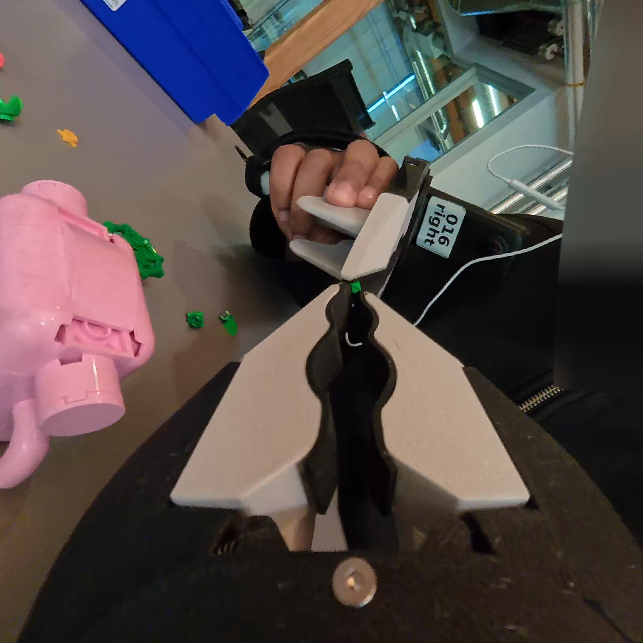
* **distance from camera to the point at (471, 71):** 347 cm.
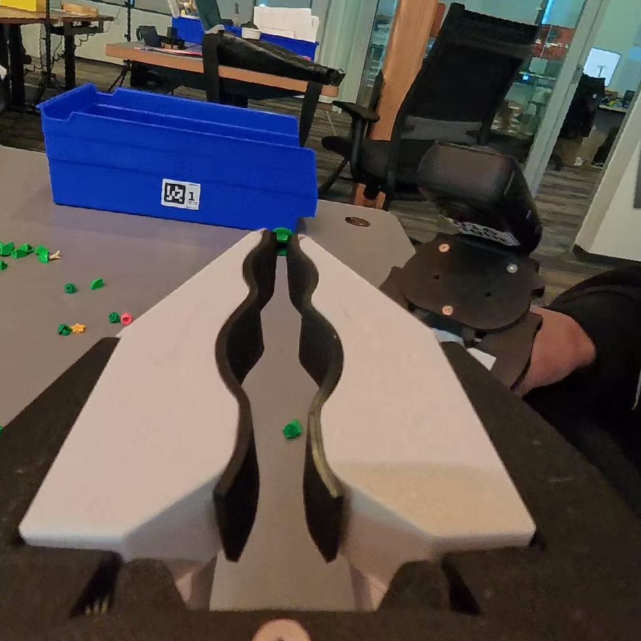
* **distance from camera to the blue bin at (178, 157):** 54 cm.
